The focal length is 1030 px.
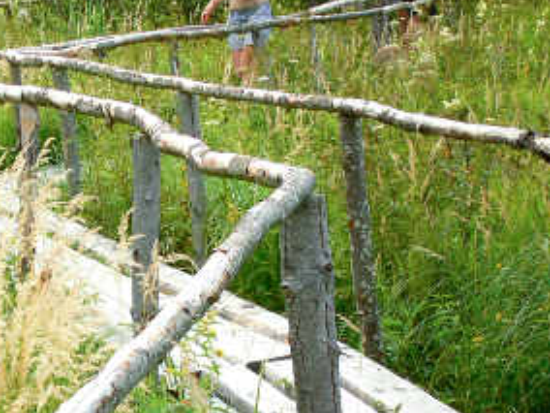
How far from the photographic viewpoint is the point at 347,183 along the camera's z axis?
4638 millimetres

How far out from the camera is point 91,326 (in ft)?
13.8

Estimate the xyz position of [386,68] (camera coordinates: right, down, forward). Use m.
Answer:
(0.84, -1.07, 8.40)

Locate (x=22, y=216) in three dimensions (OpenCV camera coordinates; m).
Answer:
(-1.06, 0.04, 4.25)

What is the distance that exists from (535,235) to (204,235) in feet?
6.19

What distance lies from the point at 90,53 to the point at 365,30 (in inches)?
154

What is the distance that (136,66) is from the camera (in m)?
10.6

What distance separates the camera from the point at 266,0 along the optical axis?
1060 centimetres

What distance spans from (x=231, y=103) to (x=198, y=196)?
2.90 m

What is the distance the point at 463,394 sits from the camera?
445 cm

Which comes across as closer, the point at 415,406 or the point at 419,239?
the point at 415,406

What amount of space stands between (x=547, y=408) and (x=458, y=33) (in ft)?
17.9

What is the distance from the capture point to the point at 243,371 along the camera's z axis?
4.31 metres

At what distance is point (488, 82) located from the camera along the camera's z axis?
831 cm

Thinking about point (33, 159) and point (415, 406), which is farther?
point (33, 159)

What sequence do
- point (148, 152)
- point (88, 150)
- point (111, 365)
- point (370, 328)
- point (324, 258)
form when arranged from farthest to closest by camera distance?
point (88, 150)
point (370, 328)
point (148, 152)
point (324, 258)
point (111, 365)

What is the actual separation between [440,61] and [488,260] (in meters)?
4.25

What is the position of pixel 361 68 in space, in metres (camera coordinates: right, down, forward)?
(0.67, -1.10, 8.61)

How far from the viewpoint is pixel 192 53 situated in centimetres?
1210

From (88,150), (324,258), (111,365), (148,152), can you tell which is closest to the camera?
(111,365)

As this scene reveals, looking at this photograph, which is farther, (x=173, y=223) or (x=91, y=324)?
(x=173, y=223)

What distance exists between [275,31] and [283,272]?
31.1 ft

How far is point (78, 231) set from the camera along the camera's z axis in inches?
197
